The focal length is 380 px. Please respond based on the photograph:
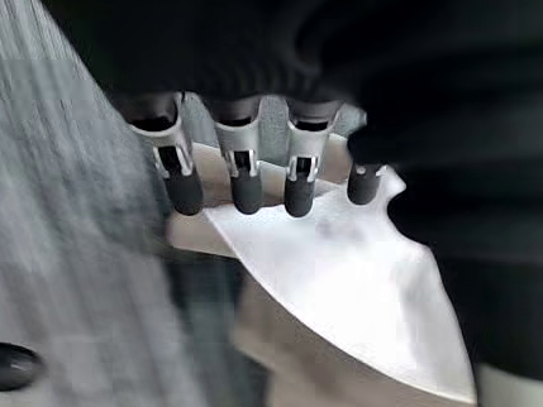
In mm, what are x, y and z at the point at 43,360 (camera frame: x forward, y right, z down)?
(560, -340, 236)

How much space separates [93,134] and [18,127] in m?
0.085

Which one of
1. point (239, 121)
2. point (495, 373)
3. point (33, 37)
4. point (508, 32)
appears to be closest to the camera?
point (508, 32)

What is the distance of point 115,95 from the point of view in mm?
100

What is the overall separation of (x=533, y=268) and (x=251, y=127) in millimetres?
113

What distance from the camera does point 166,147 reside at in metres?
0.145

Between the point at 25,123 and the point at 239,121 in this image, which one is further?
the point at 25,123

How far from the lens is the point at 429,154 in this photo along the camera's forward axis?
0.061 m

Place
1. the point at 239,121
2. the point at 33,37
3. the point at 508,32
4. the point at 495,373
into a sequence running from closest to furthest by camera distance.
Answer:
the point at 508,32 → the point at 495,373 → the point at 239,121 → the point at 33,37

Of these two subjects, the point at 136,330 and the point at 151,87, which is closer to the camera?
the point at 151,87

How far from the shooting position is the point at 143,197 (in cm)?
59.8

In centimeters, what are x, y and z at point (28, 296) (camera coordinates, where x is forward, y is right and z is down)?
(54.2, -34.3, 13.3)

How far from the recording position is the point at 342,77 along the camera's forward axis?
0.225 ft

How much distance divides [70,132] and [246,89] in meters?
0.532

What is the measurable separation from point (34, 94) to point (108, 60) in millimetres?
518

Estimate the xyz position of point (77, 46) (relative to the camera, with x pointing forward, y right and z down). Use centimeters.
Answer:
(8.7, -4.0, -3.2)

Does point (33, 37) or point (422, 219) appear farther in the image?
point (33, 37)

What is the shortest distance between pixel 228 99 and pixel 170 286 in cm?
58.4

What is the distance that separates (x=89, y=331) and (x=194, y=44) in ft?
2.022

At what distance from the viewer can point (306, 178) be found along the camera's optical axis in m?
0.178

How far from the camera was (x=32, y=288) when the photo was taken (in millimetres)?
543

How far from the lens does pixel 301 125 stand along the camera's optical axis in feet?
0.480

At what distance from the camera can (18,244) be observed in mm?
532
